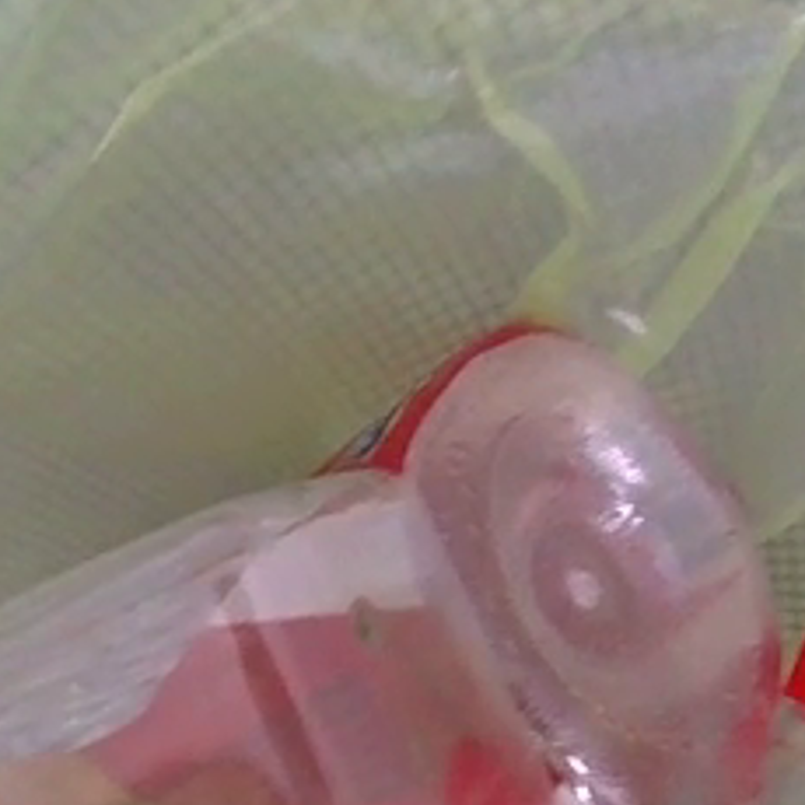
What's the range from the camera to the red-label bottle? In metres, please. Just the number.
0.172

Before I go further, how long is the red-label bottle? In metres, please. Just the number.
0.069

